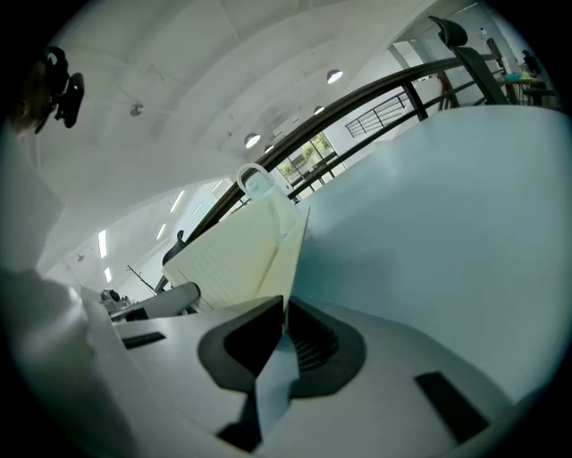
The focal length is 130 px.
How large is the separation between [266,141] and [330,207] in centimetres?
623.6

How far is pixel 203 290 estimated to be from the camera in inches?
5.95

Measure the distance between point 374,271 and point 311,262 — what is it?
4.36 inches

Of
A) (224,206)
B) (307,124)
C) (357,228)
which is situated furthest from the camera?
(224,206)

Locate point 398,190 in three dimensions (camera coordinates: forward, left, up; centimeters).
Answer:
(20.2, -20.2, 7.5)

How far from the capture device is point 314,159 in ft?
19.144

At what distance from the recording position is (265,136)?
4.955 meters

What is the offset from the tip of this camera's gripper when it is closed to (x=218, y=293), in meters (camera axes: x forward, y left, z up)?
(0.057, 0.087, -0.031)

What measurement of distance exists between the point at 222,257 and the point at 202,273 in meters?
0.037

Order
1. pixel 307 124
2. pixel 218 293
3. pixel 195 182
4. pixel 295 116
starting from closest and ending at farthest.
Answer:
pixel 218 293
pixel 307 124
pixel 195 182
pixel 295 116

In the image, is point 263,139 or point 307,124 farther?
point 263,139

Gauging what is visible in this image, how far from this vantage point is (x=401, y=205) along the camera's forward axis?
0.175m

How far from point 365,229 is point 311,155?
6676 millimetres

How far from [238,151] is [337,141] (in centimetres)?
435.8

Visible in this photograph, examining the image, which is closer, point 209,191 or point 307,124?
point 307,124

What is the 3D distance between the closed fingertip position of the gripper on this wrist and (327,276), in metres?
0.099

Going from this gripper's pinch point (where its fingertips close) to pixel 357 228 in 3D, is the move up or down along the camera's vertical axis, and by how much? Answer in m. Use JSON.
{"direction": "up", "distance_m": 0.059}

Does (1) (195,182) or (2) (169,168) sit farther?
(1) (195,182)

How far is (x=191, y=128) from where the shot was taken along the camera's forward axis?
2.553m

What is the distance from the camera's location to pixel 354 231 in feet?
0.701

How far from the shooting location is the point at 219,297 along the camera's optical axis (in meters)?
0.162

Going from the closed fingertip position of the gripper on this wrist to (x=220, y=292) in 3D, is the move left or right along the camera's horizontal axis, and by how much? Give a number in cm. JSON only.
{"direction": "left", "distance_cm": 8.6}

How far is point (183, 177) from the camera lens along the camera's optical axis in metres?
2.596

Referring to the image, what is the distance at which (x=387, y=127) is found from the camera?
1.597 ft

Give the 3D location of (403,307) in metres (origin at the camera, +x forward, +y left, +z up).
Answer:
(0.088, -0.102, -0.066)

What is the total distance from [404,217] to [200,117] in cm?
440.6

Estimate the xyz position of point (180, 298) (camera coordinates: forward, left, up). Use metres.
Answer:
(0.115, 0.116, -0.072)
